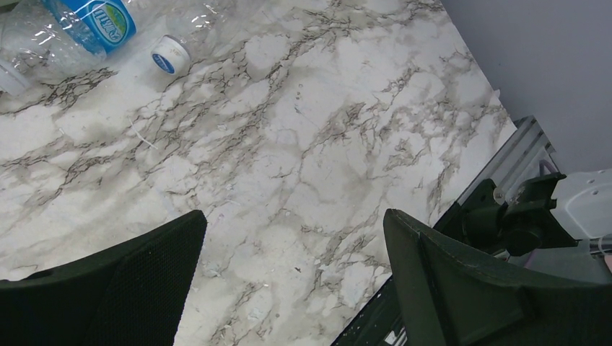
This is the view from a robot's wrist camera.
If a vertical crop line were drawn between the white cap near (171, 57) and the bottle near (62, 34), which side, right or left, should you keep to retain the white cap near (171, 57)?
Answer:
right
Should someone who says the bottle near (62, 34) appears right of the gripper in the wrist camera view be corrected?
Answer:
yes
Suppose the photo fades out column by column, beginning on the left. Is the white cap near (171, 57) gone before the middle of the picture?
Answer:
yes
